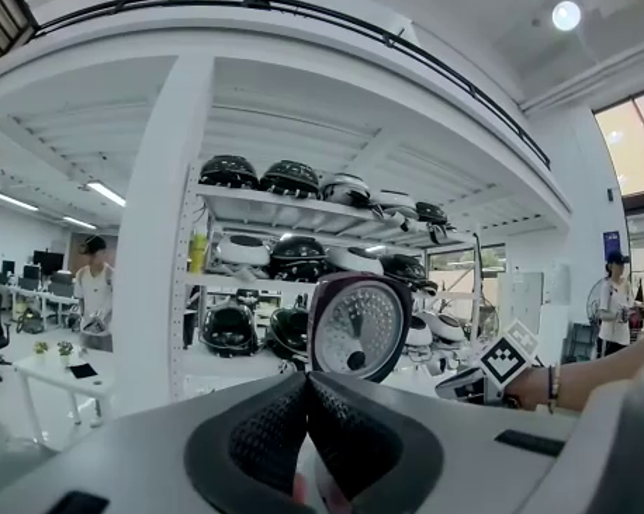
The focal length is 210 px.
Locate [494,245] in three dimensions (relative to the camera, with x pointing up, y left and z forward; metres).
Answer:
(0.330, -4.079, 4.373)

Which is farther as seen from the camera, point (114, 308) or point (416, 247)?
point (416, 247)

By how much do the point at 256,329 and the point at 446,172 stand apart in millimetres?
2761

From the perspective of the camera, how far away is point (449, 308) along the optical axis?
471.8 cm

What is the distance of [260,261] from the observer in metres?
0.997

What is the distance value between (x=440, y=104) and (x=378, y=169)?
118.6 cm

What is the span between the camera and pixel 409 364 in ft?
3.870

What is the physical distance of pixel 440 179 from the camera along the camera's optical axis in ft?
8.562

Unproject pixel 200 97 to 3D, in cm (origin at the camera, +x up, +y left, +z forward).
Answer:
(82.0, 58.9, 83.7)

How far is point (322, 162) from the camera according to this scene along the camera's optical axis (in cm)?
248.4

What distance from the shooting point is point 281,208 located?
1175mm

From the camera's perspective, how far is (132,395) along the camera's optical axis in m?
0.604

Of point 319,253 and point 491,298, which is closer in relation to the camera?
point 319,253

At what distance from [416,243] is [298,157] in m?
1.618

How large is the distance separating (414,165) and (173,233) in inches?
100.17

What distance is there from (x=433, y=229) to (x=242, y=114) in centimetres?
181.1

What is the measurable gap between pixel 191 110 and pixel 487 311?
5.754 m

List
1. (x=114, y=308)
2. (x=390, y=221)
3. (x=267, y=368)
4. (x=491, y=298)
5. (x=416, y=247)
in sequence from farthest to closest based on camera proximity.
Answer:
(x=491, y=298) → (x=416, y=247) → (x=390, y=221) → (x=267, y=368) → (x=114, y=308)

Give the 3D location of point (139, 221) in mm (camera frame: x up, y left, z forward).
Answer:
(161, 744, 697)

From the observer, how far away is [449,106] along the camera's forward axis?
1.416m

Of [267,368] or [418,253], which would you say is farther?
[418,253]

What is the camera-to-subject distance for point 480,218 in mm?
3862

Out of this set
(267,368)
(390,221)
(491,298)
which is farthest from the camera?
(491,298)
